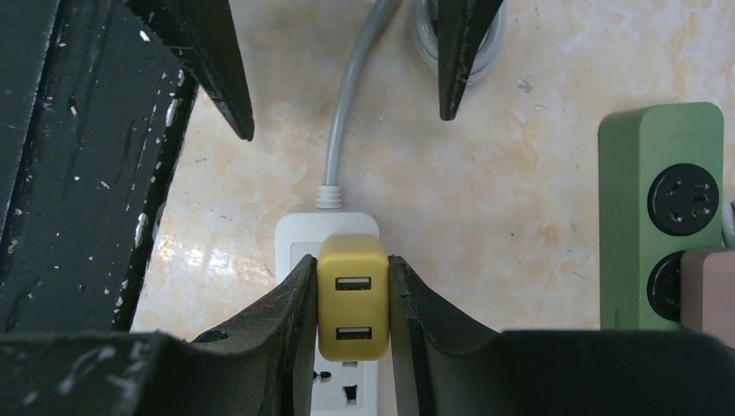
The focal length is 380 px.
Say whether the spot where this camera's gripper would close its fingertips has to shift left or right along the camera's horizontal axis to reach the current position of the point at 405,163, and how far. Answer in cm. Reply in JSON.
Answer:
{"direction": "right", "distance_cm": 2.4}

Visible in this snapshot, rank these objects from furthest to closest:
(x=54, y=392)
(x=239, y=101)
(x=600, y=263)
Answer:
1. (x=600, y=263)
2. (x=239, y=101)
3. (x=54, y=392)

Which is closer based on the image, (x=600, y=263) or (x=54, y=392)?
(x=54, y=392)

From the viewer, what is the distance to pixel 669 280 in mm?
188

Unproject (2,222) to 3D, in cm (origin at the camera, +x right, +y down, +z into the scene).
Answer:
(-18.3, 0.6, 18.5)

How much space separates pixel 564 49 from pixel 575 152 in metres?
0.06

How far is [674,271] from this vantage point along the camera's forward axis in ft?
0.61

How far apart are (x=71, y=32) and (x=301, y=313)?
0.20 m

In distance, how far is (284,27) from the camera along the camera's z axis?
0.633 feet

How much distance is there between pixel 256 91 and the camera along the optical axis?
195 millimetres

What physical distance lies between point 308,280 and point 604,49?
208 mm

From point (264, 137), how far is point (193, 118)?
38mm

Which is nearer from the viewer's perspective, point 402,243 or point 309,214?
point 309,214

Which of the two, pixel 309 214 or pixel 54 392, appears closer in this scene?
pixel 54 392

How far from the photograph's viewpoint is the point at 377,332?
0.429 feet

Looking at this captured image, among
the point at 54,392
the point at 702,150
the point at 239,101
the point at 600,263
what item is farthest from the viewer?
the point at 600,263

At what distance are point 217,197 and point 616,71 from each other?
231 mm

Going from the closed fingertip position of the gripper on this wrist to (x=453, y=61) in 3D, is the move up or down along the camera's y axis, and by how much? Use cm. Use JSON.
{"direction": "up", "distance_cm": 7.7}

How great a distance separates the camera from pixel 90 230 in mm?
193

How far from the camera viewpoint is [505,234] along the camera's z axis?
211mm

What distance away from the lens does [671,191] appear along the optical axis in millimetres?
184

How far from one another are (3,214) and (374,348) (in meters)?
0.20

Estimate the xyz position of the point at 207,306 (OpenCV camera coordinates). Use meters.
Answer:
(-0.087, 0.052, 0.203)

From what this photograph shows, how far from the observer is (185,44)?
0.408 feet

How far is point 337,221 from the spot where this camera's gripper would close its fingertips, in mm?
29

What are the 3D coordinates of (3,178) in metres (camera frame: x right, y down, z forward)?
(-0.180, -0.016, 0.183)

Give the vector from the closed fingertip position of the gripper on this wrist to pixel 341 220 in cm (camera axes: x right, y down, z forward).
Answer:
(-0.8, -1.6, 2.3)
